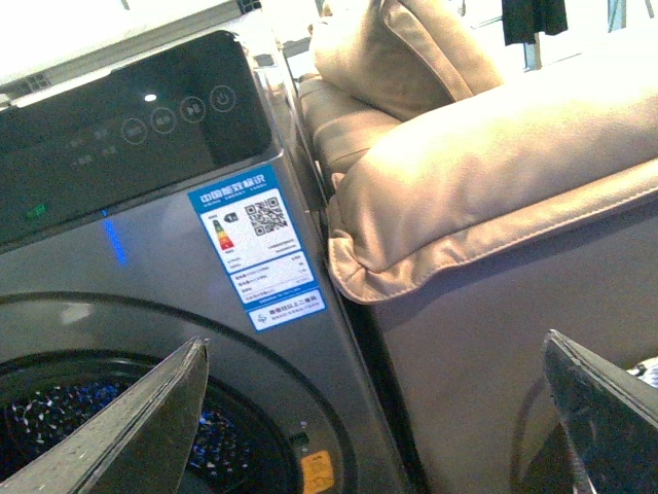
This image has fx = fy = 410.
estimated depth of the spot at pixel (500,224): 34 cm
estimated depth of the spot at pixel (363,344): 41 cm
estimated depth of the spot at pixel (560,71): 40 cm
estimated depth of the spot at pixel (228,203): 31 cm
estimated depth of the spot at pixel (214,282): 33 cm
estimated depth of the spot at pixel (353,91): 81 cm
